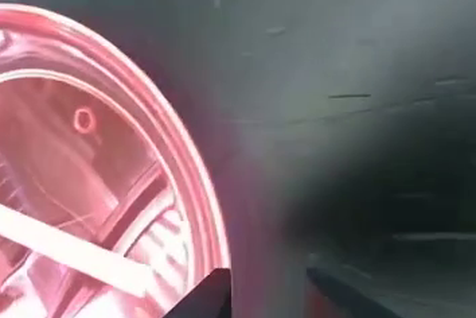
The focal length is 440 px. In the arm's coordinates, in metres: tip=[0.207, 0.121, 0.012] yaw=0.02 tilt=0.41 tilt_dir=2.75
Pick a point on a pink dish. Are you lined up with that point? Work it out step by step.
Pink dish: pixel (32, 218)
Spot straight below the gripper: (292, 252)
Error right in the image ≈ -0.105 m
Error up in the image ≈ 0.003 m
Image right, in the arm's axes = (cos(yaw), sin(yaw)) = (cos(0.02), sin(0.02)) = (1.000, 0.020)
Image up, in the arm's axes = (-sin(yaw), cos(yaw)) = (-0.020, 1.000)
Move = error right * image right + error up * image up = -0.105 * (1.000, 0.020) + 0.003 * (-0.020, 1.000) = (-0.105, 0.001) m
Target = tip + move = (0.207, 0.121) + (-0.105, 0.001) = (0.102, 0.122) m
Distance to move = sqrt((-0.105)^2 + 0.001^2) = 0.105 m
Lined up (within 0.02 m)? 0.105 >= 0.02, so no
